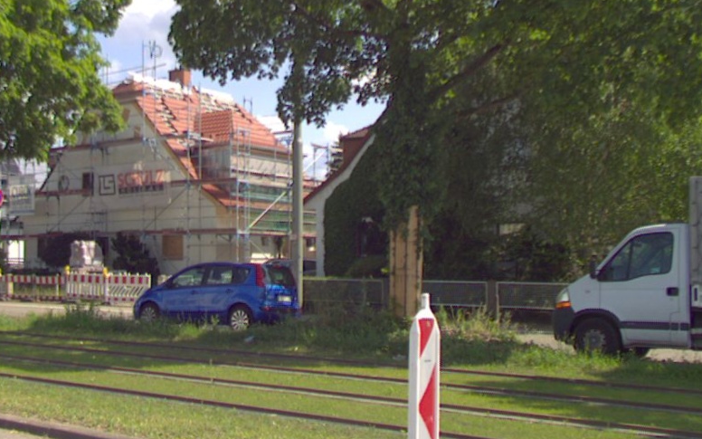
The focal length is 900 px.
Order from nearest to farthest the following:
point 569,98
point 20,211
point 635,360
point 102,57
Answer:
point 635,360 < point 569,98 < point 102,57 < point 20,211

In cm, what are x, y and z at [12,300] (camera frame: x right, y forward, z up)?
(-1347, 3432, -317)

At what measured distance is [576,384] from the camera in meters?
11.8

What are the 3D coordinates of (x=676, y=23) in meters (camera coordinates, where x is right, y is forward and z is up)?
(4.72, 14.49, 2.82)

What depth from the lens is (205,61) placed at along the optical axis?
18547mm

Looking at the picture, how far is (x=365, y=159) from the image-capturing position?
1306 inches

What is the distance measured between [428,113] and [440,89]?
312 centimetres

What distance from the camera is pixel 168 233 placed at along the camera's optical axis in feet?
125

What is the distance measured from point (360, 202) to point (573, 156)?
38.5ft

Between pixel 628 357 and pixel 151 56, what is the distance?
29270mm

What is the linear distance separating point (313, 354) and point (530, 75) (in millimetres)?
6589

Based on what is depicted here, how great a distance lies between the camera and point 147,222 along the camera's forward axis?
1532 inches

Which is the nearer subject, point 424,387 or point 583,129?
point 424,387

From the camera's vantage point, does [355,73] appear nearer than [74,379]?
No

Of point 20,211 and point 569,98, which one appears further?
point 20,211

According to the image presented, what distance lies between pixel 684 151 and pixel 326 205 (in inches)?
568

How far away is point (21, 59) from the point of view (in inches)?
927

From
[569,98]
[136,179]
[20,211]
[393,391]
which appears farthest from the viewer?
[20,211]

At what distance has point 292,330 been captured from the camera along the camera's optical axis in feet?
56.5

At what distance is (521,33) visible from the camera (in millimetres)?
16424

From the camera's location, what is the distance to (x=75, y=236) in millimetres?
39231

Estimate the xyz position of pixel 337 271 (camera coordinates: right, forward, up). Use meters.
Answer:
(-0.55, 33.48, -1.85)

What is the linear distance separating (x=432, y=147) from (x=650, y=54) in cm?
382
